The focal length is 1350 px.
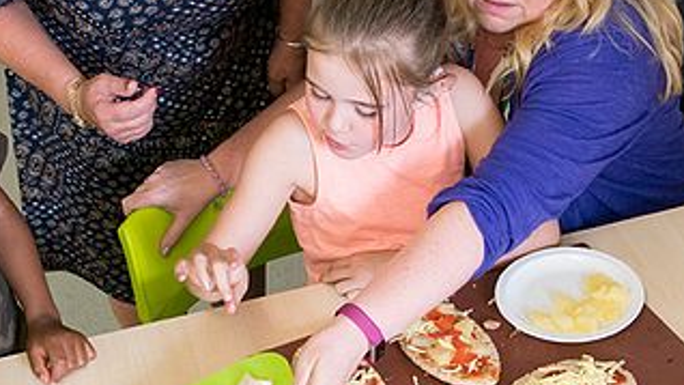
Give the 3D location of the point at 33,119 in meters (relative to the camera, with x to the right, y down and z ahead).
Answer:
(-0.43, -0.10, 2.00)

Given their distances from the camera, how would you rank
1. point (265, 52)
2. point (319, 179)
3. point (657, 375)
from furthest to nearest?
point (265, 52), point (319, 179), point (657, 375)

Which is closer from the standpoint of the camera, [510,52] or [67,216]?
[510,52]

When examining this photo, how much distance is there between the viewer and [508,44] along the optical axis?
1710 mm

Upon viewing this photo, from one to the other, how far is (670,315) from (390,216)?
38 cm

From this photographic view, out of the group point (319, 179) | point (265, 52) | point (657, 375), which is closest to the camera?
point (657, 375)

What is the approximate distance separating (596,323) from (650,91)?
0.31m

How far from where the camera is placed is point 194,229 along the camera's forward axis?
5.83 ft

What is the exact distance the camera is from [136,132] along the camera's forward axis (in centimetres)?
178

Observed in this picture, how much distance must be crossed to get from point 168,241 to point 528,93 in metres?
0.50

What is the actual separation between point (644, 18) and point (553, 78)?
16 centimetres

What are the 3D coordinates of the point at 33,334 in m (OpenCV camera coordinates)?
(-0.35, 0.16, 1.60)

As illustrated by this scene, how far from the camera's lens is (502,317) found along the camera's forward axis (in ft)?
5.03

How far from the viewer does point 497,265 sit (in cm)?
161

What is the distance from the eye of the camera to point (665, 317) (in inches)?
59.6

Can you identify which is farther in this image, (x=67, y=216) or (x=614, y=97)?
(x=67, y=216)

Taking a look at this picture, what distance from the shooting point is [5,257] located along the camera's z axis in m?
1.77

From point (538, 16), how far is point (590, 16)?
8 centimetres

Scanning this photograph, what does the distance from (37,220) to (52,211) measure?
29mm

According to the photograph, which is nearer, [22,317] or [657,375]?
[657,375]

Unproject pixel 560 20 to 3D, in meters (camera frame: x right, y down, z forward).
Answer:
(0.26, -0.20, 1.58)

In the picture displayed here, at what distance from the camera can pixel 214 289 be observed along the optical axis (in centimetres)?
157

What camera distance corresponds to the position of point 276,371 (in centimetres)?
148
